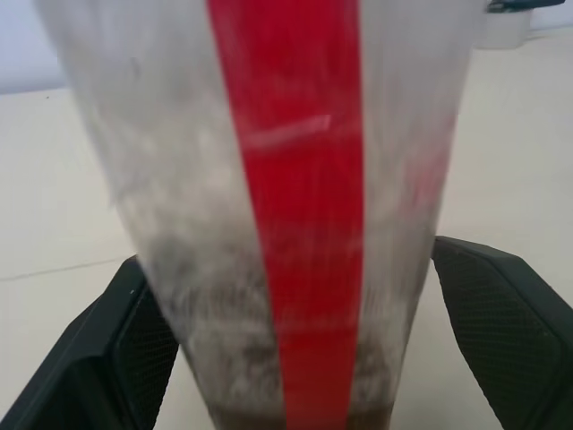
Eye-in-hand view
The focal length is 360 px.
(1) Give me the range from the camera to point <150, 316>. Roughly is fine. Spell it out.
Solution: three inches
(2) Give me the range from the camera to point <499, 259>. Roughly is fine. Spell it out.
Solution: three inches
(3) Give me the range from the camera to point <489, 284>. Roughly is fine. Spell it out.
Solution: three inches
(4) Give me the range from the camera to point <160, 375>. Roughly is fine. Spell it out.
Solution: three inches
